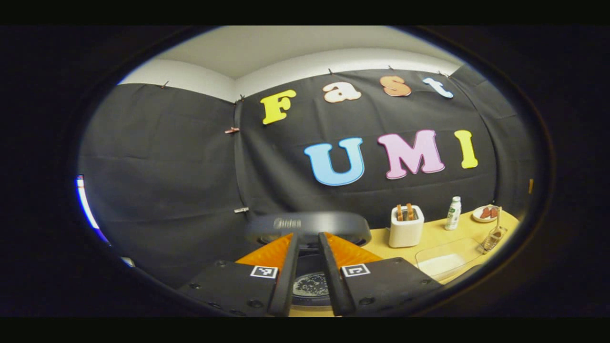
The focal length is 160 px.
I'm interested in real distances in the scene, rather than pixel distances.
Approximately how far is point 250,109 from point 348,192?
0.985 m

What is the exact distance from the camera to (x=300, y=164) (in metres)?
0.899

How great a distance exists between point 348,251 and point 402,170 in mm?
782

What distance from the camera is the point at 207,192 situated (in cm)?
82.5

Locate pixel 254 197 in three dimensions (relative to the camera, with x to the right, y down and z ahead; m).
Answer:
(-0.355, 0.192, 1.011)

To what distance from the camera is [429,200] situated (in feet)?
2.061

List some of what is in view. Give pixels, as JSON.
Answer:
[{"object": "wooden spoon", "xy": [498, 216]}]

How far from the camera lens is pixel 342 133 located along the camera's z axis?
2.698 ft

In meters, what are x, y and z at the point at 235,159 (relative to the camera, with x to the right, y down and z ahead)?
(-0.525, -0.119, 1.048)

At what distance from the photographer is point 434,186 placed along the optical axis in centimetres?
61.6

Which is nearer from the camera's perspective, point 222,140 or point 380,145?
point 380,145

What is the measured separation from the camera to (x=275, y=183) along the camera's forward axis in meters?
0.930

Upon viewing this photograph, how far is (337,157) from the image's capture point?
83.6 cm

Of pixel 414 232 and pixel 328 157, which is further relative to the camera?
pixel 328 157

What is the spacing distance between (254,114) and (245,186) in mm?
605

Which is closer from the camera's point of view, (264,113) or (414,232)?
(414,232)

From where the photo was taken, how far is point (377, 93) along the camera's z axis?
74.0 cm

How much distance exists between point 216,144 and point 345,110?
0.900 metres
